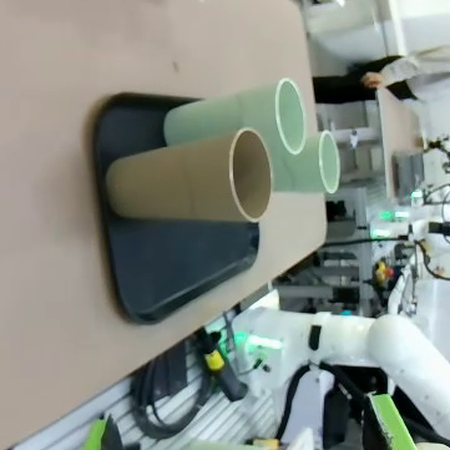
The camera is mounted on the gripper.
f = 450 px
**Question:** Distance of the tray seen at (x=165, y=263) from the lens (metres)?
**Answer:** 0.555 m.

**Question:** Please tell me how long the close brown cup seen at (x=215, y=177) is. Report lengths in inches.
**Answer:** 6.7 in.

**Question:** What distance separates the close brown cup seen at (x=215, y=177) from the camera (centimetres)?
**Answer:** 38.4 cm.

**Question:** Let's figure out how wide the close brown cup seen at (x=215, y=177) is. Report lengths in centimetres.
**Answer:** 7.1 cm.

